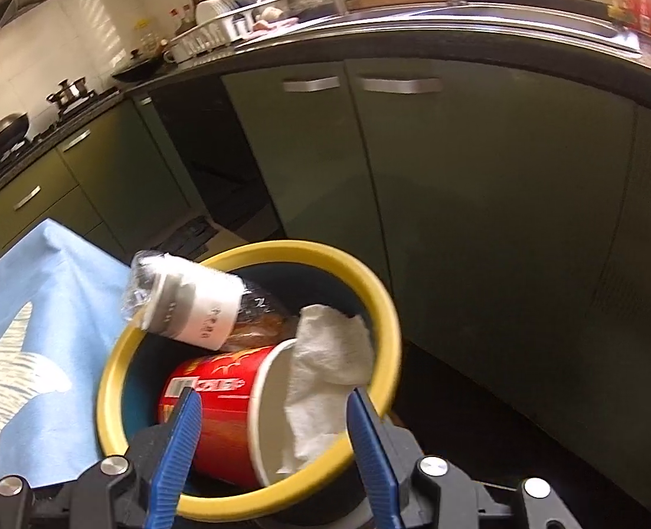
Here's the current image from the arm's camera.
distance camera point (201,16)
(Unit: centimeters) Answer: 116.9 centimeters.
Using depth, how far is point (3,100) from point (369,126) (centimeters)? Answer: 197.5 centimeters.
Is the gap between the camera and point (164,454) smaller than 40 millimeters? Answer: No.
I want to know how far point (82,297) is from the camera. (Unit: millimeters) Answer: 334 millimeters.
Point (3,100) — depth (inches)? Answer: 47.3 inches.
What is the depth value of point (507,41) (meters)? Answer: 0.288 meters.
